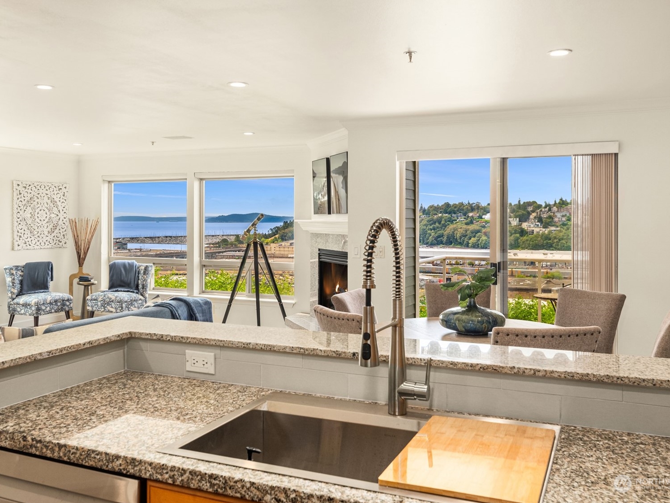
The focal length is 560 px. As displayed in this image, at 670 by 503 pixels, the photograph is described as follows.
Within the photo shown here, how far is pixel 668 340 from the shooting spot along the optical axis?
9.23ft

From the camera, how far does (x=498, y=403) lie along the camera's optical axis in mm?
1452

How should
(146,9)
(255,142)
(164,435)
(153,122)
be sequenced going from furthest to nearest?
(255,142) → (153,122) → (146,9) → (164,435)

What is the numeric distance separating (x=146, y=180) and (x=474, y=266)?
481 centimetres

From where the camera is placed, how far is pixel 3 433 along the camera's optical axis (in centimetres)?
133

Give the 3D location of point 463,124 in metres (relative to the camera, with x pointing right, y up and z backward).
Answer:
(1.10, 1.09, -4.84)

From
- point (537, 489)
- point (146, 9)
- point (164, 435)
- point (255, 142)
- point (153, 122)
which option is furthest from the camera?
point (255, 142)

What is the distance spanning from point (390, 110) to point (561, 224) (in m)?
1.71

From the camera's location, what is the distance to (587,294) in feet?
12.6

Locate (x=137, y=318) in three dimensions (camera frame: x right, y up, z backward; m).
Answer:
(-0.76, -0.26, -2.14)

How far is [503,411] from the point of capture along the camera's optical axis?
145cm

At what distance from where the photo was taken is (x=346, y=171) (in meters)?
5.52

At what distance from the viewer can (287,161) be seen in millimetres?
6948

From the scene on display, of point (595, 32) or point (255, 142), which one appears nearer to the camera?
point (595, 32)

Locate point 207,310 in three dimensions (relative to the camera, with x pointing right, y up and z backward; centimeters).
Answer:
(-110, -51, -479)

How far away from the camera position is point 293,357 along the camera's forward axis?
5.47 ft

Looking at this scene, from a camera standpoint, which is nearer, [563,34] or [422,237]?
[563,34]

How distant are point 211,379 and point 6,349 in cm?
60

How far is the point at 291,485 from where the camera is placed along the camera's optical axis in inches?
41.8

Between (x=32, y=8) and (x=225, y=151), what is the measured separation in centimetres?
476

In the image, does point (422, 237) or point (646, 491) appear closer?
point (646, 491)

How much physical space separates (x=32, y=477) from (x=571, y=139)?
4.42 metres

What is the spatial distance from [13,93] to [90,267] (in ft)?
14.5
